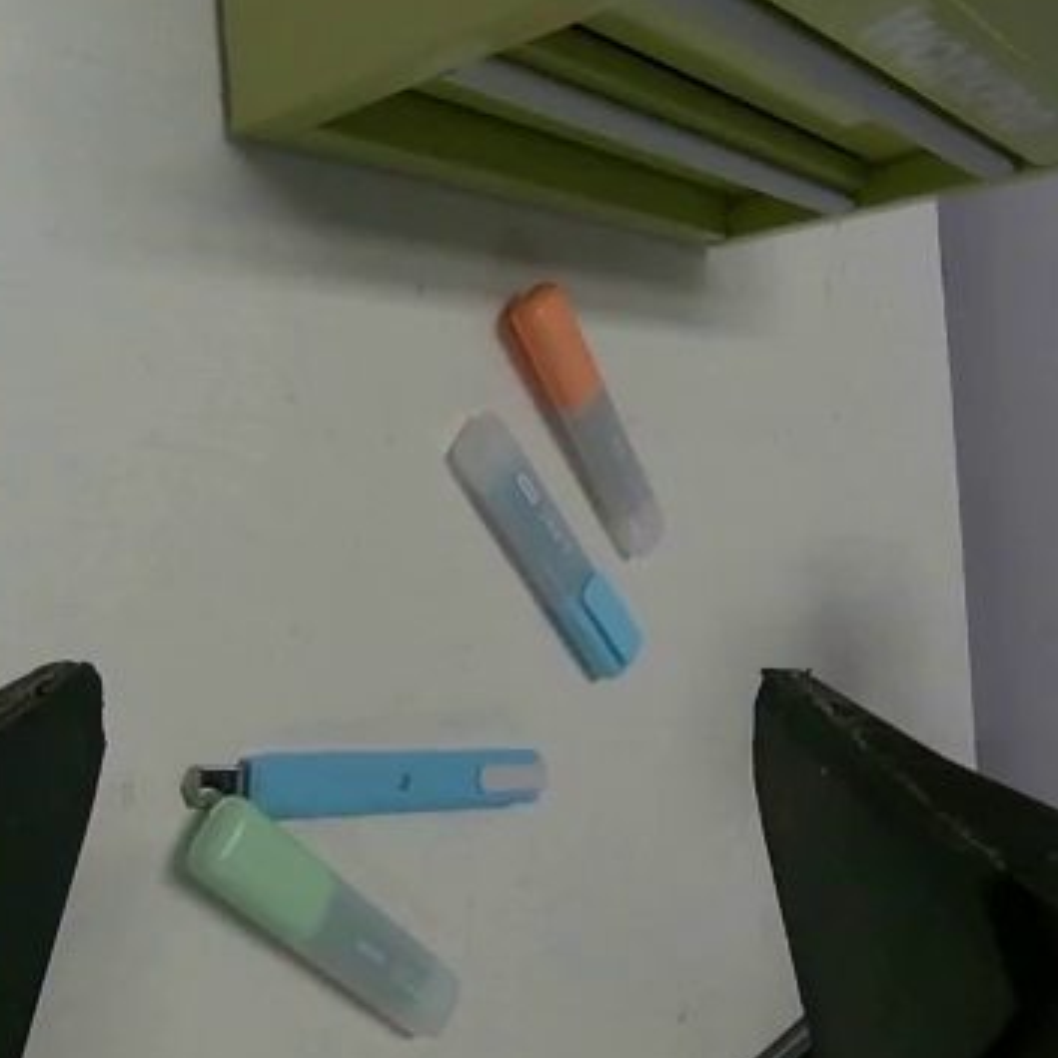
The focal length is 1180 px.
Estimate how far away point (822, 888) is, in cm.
12.0
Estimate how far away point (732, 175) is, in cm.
41.3
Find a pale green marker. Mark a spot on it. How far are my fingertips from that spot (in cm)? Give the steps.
Where the fingertips would meet: at (420, 692), depth ~ 14.9 cm
Pale green marker: at (241, 855), depth ~ 30.9 cm
Ahead = object depth - fingertip depth = 30.9 - 14.9 = 16.0 cm
Right of the fingertips ~ -5.3 cm
Down from the fingertips ~ 6.1 cm
Total distance = sqrt(ahead**2 + right**2 + down**2) = sqrt(16.0**2 + (-5.3)**2 + 6.1**2) = 17.9 cm
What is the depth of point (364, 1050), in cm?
36.0
